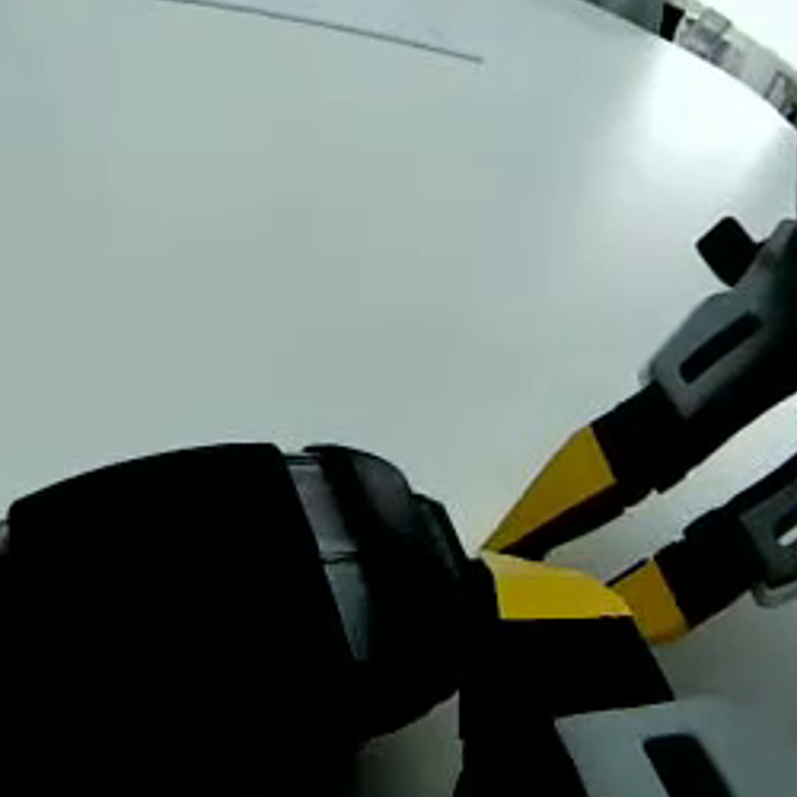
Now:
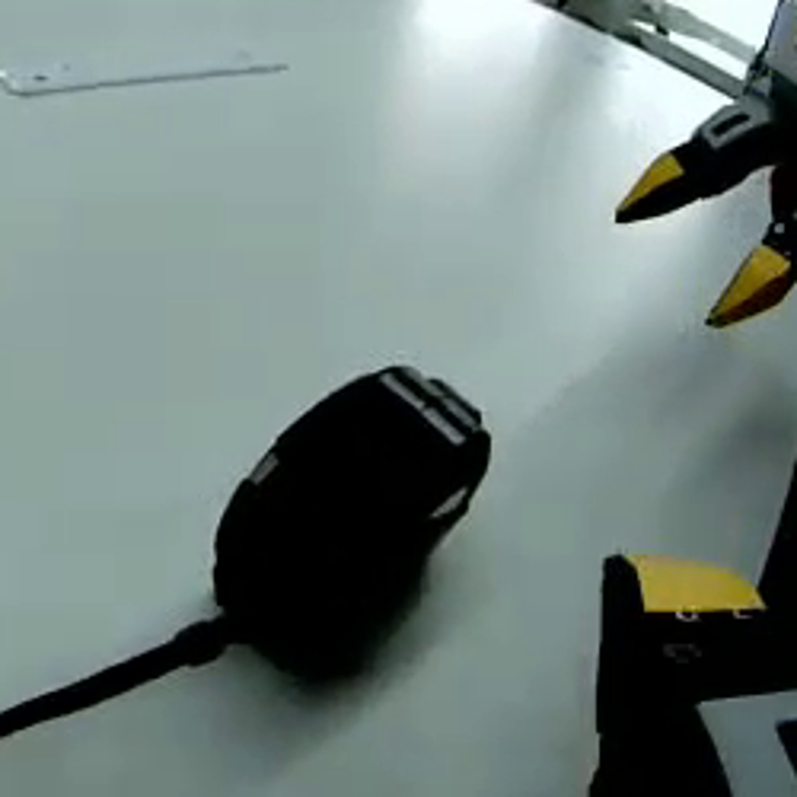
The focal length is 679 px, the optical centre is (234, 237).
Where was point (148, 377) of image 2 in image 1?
[92, 338]
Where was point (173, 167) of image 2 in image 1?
[286, 111]
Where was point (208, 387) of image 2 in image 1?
[166, 381]
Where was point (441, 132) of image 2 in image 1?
[632, 182]
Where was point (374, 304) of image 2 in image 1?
[463, 353]
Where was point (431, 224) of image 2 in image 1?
[582, 279]
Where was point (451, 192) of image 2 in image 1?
[620, 251]
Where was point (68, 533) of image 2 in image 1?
out of view
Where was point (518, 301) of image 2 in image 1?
hidden
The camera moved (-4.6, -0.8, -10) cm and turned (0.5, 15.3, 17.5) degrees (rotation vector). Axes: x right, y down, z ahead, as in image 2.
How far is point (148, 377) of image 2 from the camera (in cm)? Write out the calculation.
In image 1: (92, 338)
Lens distortion: small
Without the rotation = (92, 338) rotated by (-0.5, -15.3, -17.5) degrees = (-67, 424)
Parallax in x = -67 - 148 = -215 px
Pixels from centre = -67 - 234 = -301 px
Depth = (focal length * move right - pixels from centre * move ahead) / parallax = (679 * (-4.6) - (-301) * (-10)) / (-215) = (-3123.4 - 3010) / (-215) = -6133.4 / (-215) = 28.5 cm
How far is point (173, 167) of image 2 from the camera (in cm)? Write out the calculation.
In image 1: (286, 111)
Lens distortion: small
Without the rotation = (286, 111) rotated by (-0.5, -15.3, -17.5) degrees = (65, 132)
Parallax in x = 65 - 173 = -108 px
Pixels from centre = 65 - 234 = -169 px
Depth = (focal length * move right - pixels from centre * move ahead) / parallax = (679 * (-4.6) - (-169) * (-10)) / (-108) = (-3123.4 - 1690) / (-108) = -4813.4 / (-108) = 44.6 cm
